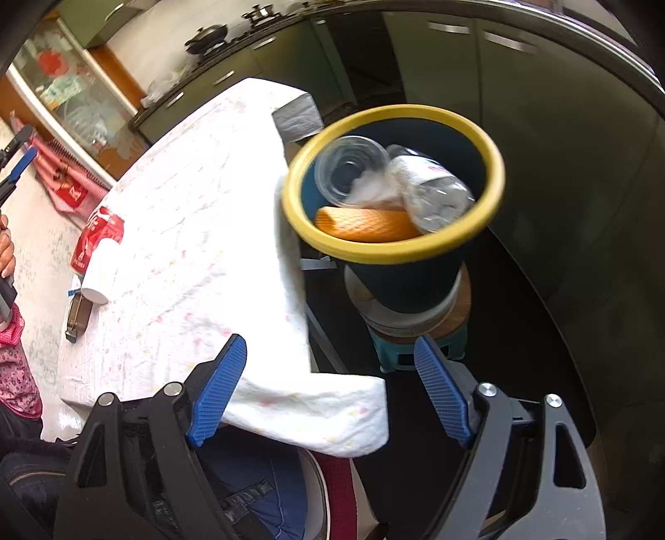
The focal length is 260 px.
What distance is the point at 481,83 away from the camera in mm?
385

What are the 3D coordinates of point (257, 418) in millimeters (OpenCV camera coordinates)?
(-49, 99, 147)

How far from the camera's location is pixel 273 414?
0.16 m

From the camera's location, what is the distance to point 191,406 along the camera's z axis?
0.212 feet

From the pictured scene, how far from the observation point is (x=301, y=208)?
25.7 centimetres

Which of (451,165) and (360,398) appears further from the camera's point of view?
(451,165)

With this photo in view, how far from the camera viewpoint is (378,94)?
0.98 meters

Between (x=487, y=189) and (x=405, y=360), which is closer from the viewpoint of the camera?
(x=487, y=189)

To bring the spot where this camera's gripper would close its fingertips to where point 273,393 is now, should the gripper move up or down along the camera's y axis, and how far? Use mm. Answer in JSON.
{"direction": "down", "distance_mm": 42}

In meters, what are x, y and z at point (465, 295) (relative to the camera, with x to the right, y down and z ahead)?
(0.267, 0.048, 0.453)

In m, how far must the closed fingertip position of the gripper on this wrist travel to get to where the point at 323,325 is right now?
0.77

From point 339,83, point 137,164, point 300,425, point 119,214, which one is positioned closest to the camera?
point 300,425

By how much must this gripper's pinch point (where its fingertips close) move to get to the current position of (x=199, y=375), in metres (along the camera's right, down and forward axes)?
(-0.048, 0.001, -0.050)

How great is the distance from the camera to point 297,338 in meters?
0.23

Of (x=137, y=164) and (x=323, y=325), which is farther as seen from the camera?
(x=323, y=325)

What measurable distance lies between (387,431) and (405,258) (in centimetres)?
17.7

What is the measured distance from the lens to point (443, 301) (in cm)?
39.4

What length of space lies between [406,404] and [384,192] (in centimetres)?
63.4

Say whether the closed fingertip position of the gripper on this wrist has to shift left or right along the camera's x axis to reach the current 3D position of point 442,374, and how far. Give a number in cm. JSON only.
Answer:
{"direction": "right", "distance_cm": 3.9}

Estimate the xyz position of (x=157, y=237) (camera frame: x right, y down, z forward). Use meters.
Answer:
(-0.201, -0.040, 0.247)

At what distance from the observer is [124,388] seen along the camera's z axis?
166mm

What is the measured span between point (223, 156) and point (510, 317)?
0.84 meters

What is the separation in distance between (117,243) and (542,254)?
904 millimetres

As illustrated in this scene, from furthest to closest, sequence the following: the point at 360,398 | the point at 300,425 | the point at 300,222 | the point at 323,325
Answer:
1. the point at 323,325
2. the point at 300,222
3. the point at 360,398
4. the point at 300,425

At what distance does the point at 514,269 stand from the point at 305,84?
61.59 inches

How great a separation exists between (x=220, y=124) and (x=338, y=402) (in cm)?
43.1

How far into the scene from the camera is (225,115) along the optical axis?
1.179 ft
